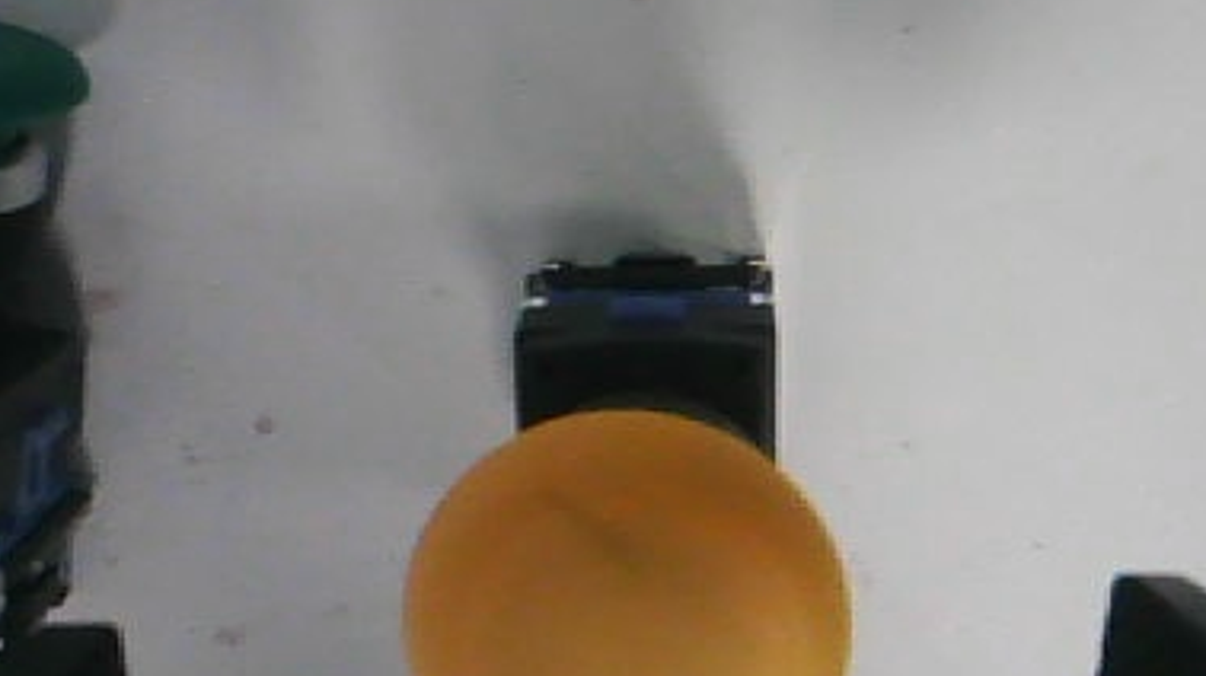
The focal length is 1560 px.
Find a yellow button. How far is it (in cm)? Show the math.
Location: (630, 613)
Opposite edges: (406, 621), (850, 621)
Size in pixels = 850 − 406 = 444 px
Actual size ≈ 3.8 cm
Depth = focal length × actual size / size in pixels = 1560 × 3.8 / 444 = 13.4 cm
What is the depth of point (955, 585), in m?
0.216
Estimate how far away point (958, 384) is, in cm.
21.0
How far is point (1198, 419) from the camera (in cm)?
21.0
